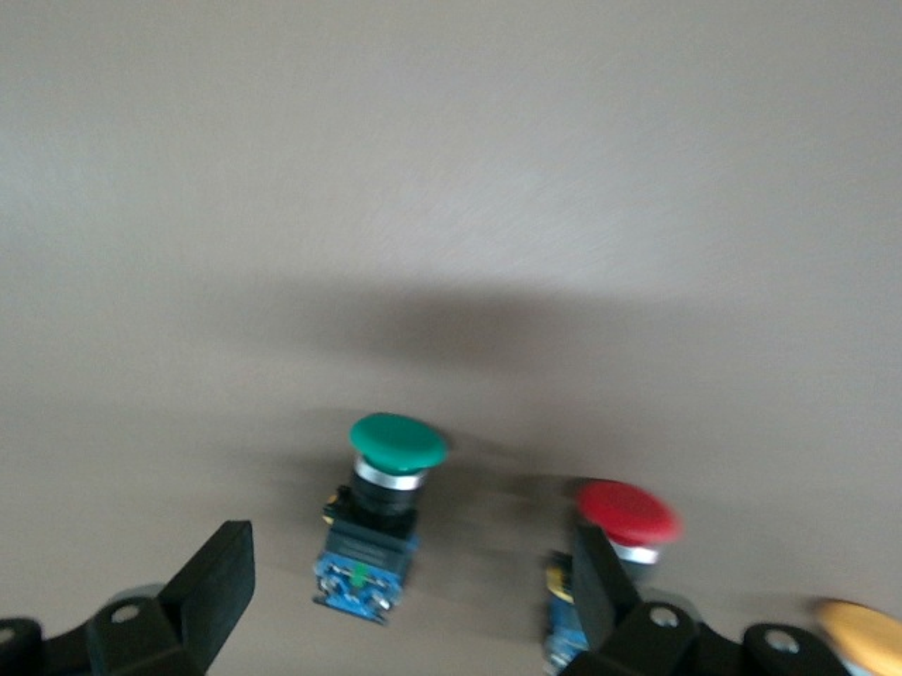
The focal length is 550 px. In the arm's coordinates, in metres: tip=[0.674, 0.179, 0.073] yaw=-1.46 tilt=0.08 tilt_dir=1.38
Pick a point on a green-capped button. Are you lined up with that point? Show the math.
Green-capped button: at (396, 444)
Spot straight below the gripper: (441, 462)
Gap right in the picture: about -0.014 m
Gap up in the picture: about 0.016 m
Picture right, in the arm's axes = (cos(yaw), sin(yaw)) = (cos(-1.46), sin(-1.46)) = (0.111, -0.994)
Picture up, in the arm's axes = (-sin(yaw), cos(yaw)) = (0.994, 0.111)
Move = gap right * picture right + gap up * picture up = -0.014 * (0.111, -0.994) + 0.016 * (0.994, 0.111) = (0.014, 0.016) m
Goal = tip + move = (0.674, 0.179) + (0.014, 0.016) = (0.688, 0.195) m
Distance to move = sqrt(0.014^2 + 0.016^2) = 0.021 m
Lined up (within 0.02 m)? 0.021 >= 0.02, so no
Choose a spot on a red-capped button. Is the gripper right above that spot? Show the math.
Red-capped button: at (630, 514)
Spot straight below the gripper: (441, 462)
Gap right in the picture: about 0.075 m
Gap up in the picture: about -0.011 m
Picture right, in the arm's axes = (cos(yaw), sin(yaw)) = (cos(-1.46), sin(-1.46)) = (0.111, -0.994)
Picture up, in the arm's axes = (-sin(yaw), cos(yaw)) = (0.994, 0.111)
Move = gap right * picture right + gap up * picture up = 0.075 * (0.111, -0.994) + (-0.011) * (0.994, 0.111) = (-0.003, -0.076) m
Goal = tip + move = (0.674, 0.179) + (-0.003, -0.076) = (0.671, 0.103) m
Distance to move = sqrt((-0.003)^2 + (-0.076)^2) = 0.076 m
Lined up (within 0.02 m)? 0.076 >= 0.02, so no
